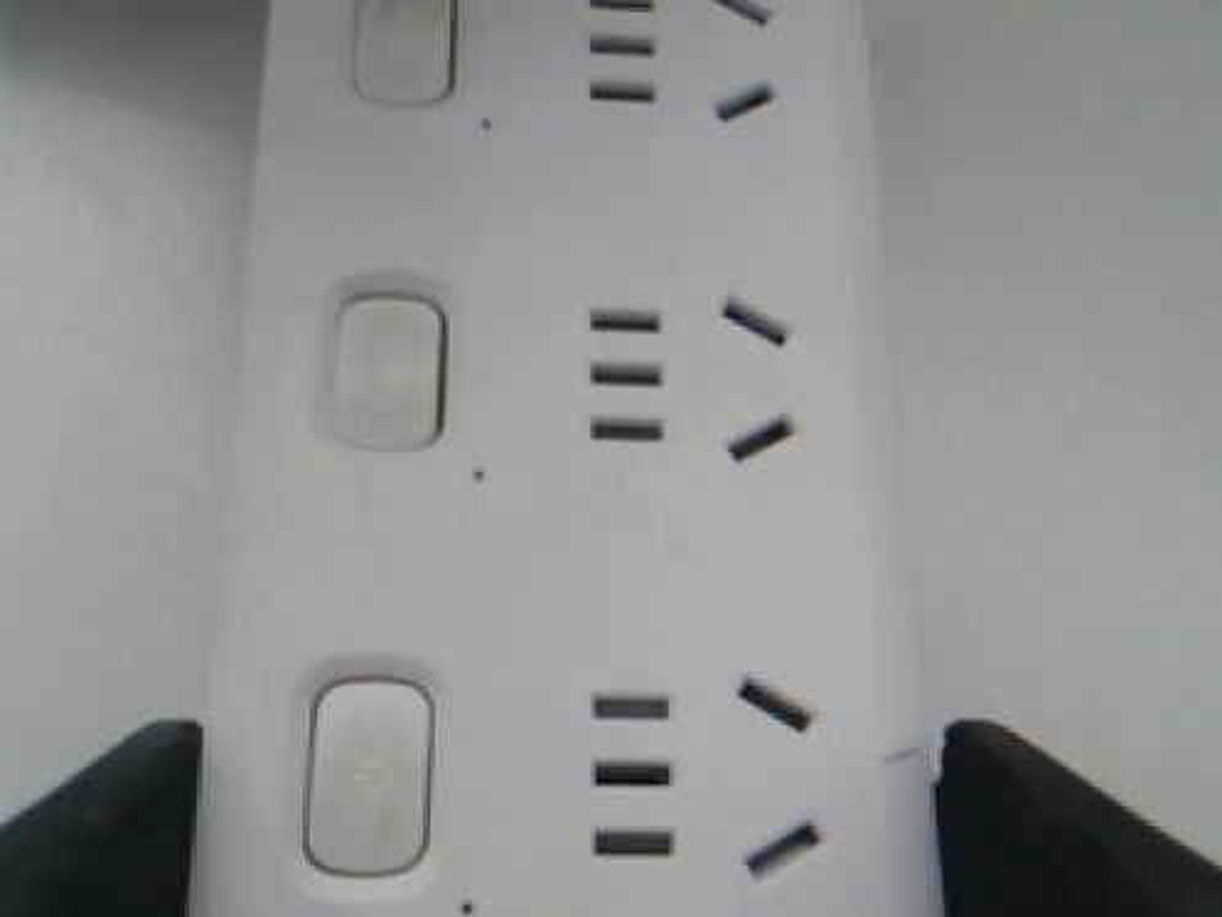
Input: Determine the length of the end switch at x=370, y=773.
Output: 1.8 centimeters.
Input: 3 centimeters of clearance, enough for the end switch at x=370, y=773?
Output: Yes.
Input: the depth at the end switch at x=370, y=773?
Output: 11.3 centimeters.
